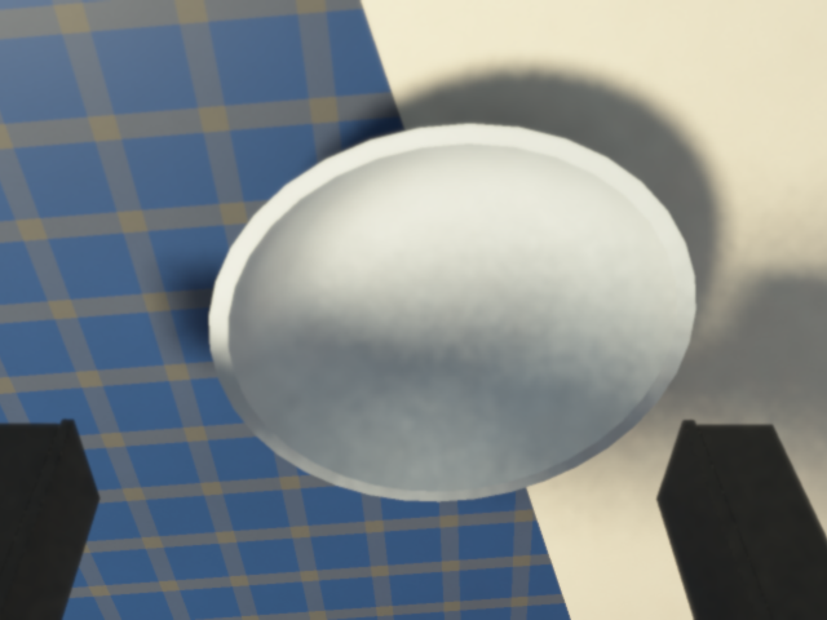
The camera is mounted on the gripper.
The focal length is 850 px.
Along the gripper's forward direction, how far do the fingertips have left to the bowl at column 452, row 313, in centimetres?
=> Close to 3.8 centimetres.
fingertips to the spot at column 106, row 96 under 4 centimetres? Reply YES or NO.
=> NO.
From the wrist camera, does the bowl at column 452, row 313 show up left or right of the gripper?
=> The answer is right.
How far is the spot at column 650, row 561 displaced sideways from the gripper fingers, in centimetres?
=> Close to 7.0 centimetres right.
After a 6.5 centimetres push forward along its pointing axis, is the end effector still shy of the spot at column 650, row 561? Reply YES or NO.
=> NO.
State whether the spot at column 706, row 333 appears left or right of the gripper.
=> I'm going with right.
